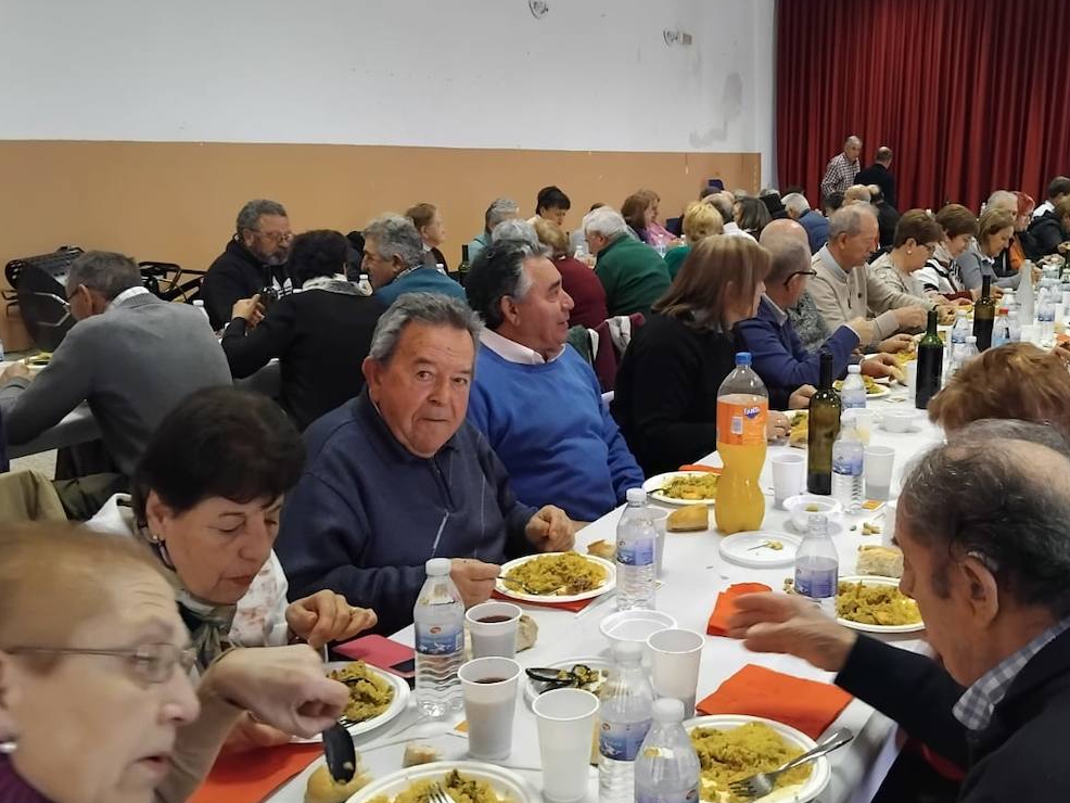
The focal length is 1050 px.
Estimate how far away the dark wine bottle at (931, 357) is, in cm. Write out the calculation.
Endpoints: (931, 308), (925, 409)
True span ≈ 35.3 cm
Span in the image = √((931 - 925)² + (409 - 308)²) = 101 px
Distance = focal length × true span / span in the image = 1050 × 35.3 / 101 = 367.0 cm
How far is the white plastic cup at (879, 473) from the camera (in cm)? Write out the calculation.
Endpoints: (880, 445), (875, 501)
True span ≈ 14.4 cm
Span in the image = √((880 - 875)² + (501 - 445)²) = 56 px
Distance = focal length × true span / span in the image = 1050 × 14.4 / 56 = 270.0 cm
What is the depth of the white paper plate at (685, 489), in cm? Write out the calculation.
Endpoints: (643, 488), (717, 486)
True span ≈ 19.0 cm
Span in the image = √((717 - 643)² + (488 - 486)²) = 74 px
Distance = focal length × true span / span in the image = 1050 × 19.0 / 74 = 269.6 cm
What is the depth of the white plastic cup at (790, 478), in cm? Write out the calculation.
Endpoints: (779, 450), (783, 506)
True span ≈ 13.6 cm
Span in the image = √((783 - 779)² + (506 - 450)²) = 56 px
Distance = focal length × true span / span in the image = 1050 × 13.6 / 56 = 255.0 cm
